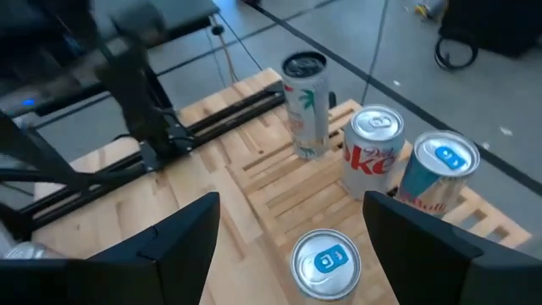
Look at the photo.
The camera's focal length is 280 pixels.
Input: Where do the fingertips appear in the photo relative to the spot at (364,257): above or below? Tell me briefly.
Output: In the photo, the fingertips are above the spot at (364,257).
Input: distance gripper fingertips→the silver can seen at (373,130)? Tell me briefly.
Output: Estimated at 21.3 cm.
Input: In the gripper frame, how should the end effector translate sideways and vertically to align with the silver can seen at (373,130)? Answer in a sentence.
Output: It's 10.1 cm right and 2.3 cm down in the gripper's frame.
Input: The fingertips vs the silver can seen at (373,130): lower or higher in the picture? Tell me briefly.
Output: In the picture, the fingertips appear lower than the silver can seen at (373,130).
